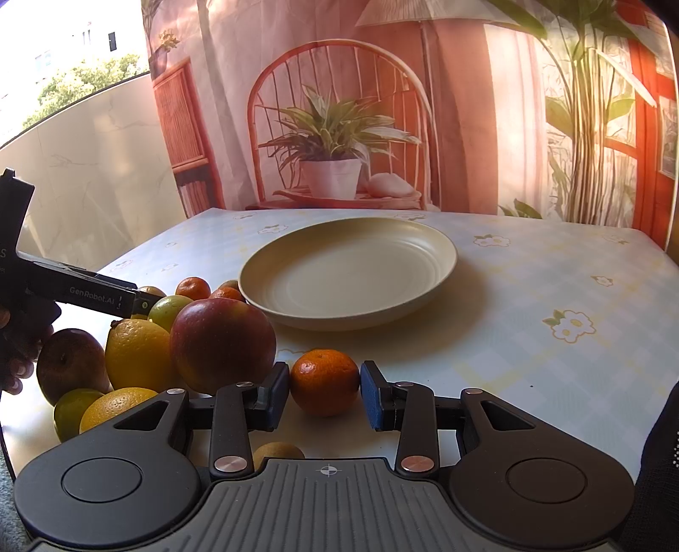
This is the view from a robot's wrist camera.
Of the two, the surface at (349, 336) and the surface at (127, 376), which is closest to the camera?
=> The surface at (127, 376), I think.
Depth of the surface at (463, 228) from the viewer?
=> The depth is 369 mm.
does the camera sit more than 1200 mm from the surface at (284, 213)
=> no
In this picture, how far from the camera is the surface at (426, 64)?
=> Close to 407 mm.
